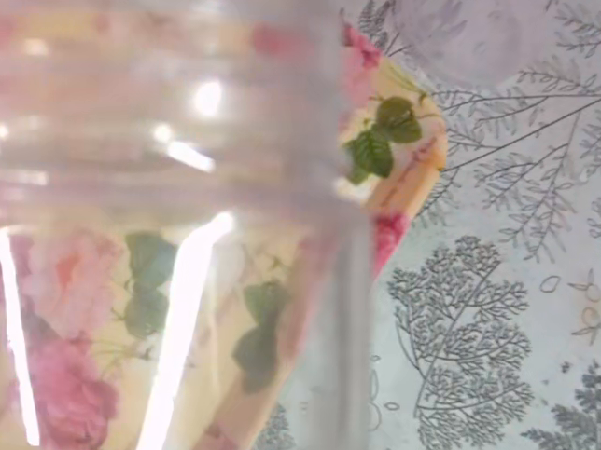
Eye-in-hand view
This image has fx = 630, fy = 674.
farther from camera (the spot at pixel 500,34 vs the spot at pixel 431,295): The spot at pixel 500,34.
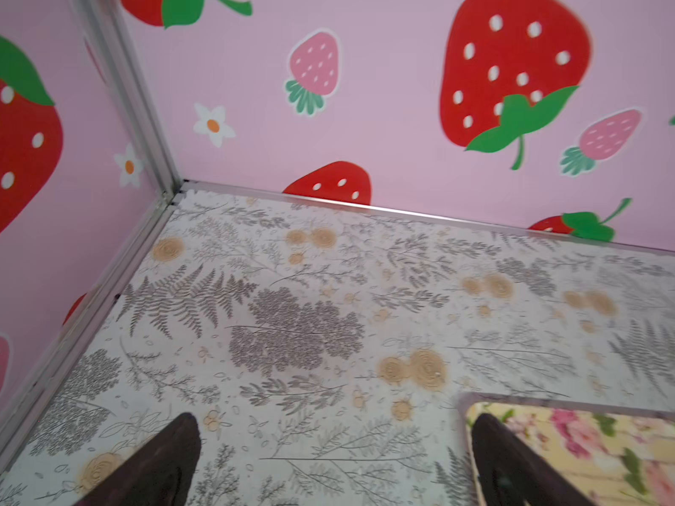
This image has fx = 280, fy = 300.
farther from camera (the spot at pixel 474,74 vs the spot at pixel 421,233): The spot at pixel 421,233.
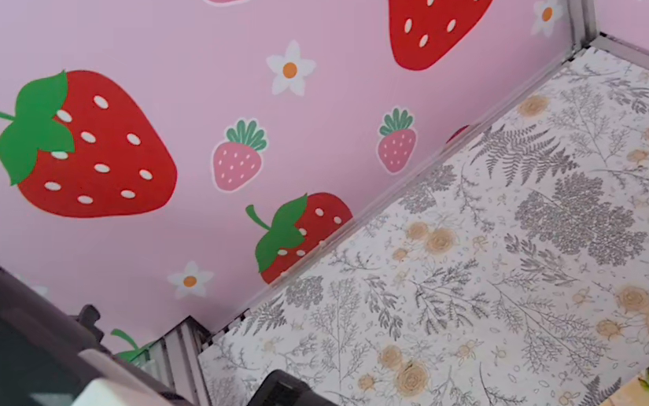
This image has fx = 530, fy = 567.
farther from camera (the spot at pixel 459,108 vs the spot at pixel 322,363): The spot at pixel 459,108.
